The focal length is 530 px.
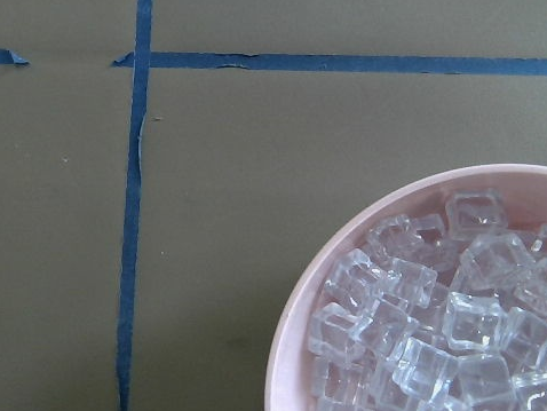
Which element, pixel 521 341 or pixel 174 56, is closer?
pixel 521 341

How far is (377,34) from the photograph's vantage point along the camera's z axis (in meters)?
0.32

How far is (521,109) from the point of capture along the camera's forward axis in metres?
0.32

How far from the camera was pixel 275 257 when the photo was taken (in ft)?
1.07

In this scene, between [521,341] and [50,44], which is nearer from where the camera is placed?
[521,341]

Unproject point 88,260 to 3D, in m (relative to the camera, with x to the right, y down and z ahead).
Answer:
(-0.117, 0.035, 0.335)

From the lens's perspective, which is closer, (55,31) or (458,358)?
(458,358)

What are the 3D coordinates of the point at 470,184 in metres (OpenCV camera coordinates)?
(0.090, -0.009, 0.242)

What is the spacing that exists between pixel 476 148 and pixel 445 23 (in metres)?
0.08

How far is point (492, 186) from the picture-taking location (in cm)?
24.4

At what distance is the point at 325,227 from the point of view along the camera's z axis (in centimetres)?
32.4

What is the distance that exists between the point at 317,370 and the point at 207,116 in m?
0.16

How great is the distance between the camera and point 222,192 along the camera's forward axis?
0.33 metres

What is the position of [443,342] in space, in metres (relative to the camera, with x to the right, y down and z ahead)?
(0.083, 0.067, 0.261)

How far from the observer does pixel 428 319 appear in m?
0.26

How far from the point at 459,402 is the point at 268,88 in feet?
0.67

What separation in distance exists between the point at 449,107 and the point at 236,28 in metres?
0.14

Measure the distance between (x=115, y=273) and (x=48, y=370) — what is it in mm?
75

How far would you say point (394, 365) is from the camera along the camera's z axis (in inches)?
10.40

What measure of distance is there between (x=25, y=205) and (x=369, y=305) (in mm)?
224

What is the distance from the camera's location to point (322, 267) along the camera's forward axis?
0.775ft
